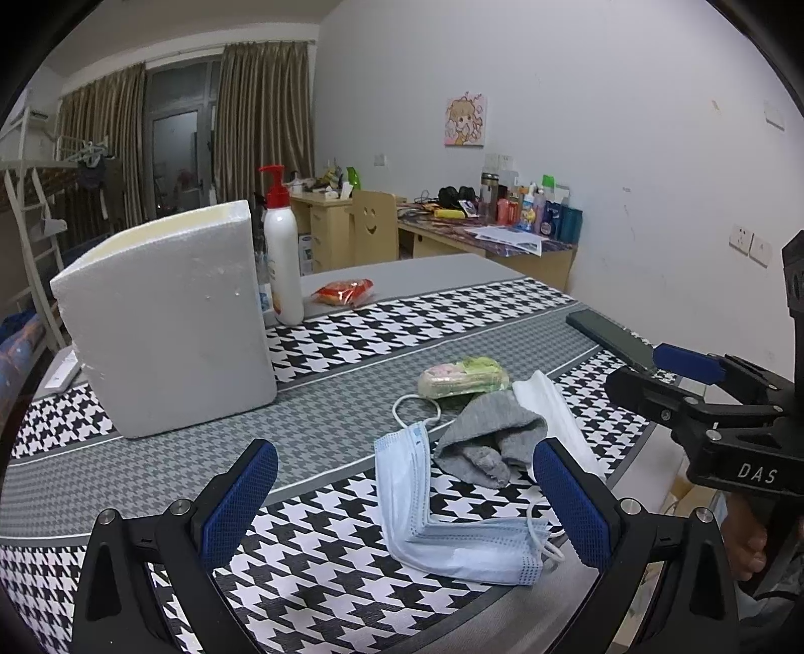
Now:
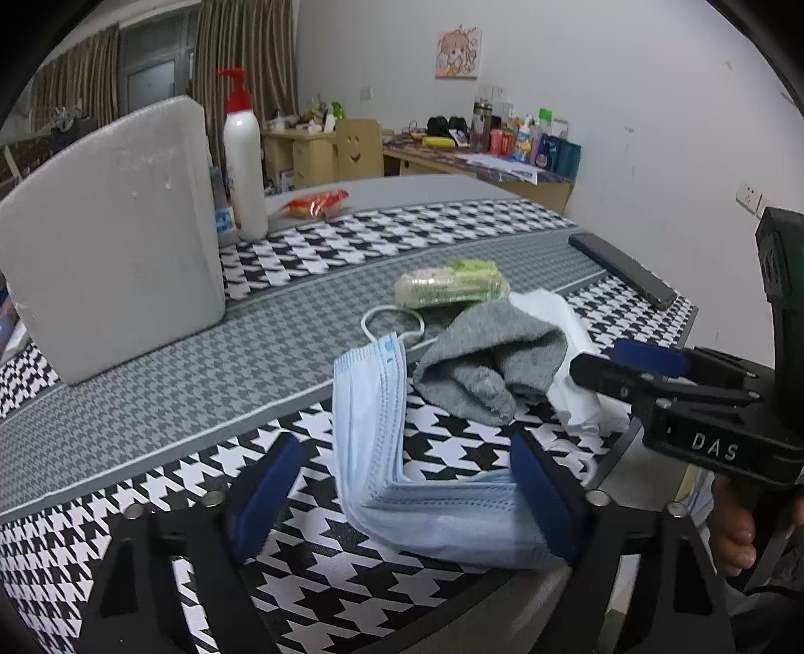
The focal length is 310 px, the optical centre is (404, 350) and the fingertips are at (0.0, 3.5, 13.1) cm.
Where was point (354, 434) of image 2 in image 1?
[394, 495]
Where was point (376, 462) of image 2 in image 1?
[414, 513]
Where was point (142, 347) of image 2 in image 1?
[203, 417]
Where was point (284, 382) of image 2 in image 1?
[333, 455]
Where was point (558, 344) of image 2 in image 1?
[540, 428]
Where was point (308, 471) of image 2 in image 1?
[357, 521]
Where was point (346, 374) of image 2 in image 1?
[385, 452]
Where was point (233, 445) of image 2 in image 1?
[296, 502]
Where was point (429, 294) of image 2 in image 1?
[445, 389]
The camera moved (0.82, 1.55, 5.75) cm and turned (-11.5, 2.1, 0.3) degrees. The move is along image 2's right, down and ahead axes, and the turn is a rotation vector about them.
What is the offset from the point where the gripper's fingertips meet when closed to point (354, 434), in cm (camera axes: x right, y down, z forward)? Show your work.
In image 1: (394, 495)
Lens distortion: small
With the camera's turn undone = (394, 495) rotated by (11.5, -2.1, -0.3) degrees = (384, 425)
Parallax in x = 384 − 354 = 30 px
Pixels from centre = 384 − 404 = -20 px
Depth = (focal length × move right − pixels from centre × move ahead) ÷ parallax = (310 × 0.82 − (-20) × 5.75) ÷ 30 = (254.2 − (-115)) ÷ 30 = 369.2 ÷ 30 = 12.3 cm
Right of the camera ≈ -2.1 cm
Down from the camera ≈ 3.5 cm
Offset = (right, down, depth) − fingertips = (-2.1, 3.5, 12.3) − (0.0, 3.5, 13.1) = (-2.1, 0.0, -0.8) cm
Between the fingers? maybe
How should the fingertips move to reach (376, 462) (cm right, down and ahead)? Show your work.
In image 1: (414, 513)
Lens distortion: too large to triangulate
Depth ≈ 10.6 cm
Right of the camera ≈ -1.0 cm
Down from the camera ≈ 4.0 cm
Offset = (right, down, depth) − fingertips = (-1.0, 4.0, 10.6) − (0.0, 3.5, 13.1) = (-1.0, 0.5, -2.5) cm
Between the fingers? maybe
